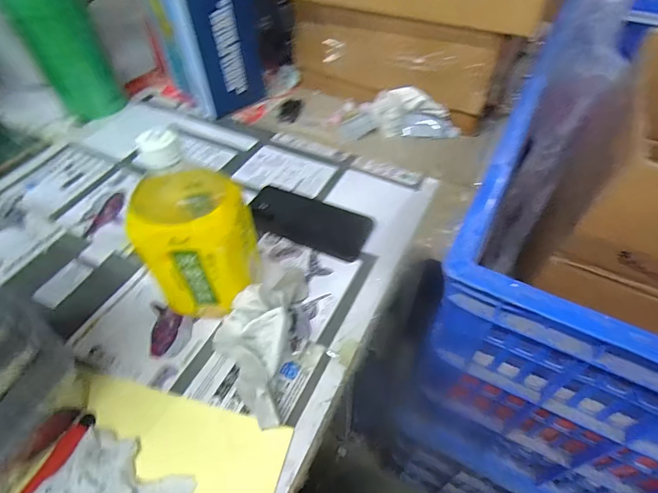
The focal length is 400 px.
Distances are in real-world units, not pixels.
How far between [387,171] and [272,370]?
34.5cm

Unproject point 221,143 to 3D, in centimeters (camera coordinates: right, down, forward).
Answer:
(-16.8, -16.1, 63.0)

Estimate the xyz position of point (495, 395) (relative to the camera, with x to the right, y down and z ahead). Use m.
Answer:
(0.202, 0.181, 0.484)

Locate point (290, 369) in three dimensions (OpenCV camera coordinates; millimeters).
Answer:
(-37, 120, 391)

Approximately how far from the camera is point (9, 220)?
52.7 centimetres

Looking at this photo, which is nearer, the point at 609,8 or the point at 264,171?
the point at 264,171

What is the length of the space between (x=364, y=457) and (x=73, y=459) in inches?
33.27

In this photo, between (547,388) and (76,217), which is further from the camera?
(76,217)

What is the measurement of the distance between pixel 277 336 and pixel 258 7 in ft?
2.201

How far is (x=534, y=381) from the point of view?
436 millimetres

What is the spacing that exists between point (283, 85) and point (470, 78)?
1.146 feet

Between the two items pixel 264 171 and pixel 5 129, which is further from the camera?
pixel 5 129

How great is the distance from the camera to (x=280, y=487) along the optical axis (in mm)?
323

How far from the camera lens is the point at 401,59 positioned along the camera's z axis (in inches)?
24.88

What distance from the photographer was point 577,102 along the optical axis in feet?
2.217

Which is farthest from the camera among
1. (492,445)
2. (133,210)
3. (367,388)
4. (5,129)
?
(367,388)

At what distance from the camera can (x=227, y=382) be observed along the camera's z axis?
1.261 feet

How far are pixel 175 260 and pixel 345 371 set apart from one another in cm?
18.9

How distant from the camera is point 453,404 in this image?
0.570 meters

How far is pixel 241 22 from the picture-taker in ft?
1.989

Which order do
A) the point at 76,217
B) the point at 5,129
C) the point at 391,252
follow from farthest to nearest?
the point at 5,129
the point at 76,217
the point at 391,252

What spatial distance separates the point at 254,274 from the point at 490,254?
56.9 centimetres

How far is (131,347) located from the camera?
1.344 ft
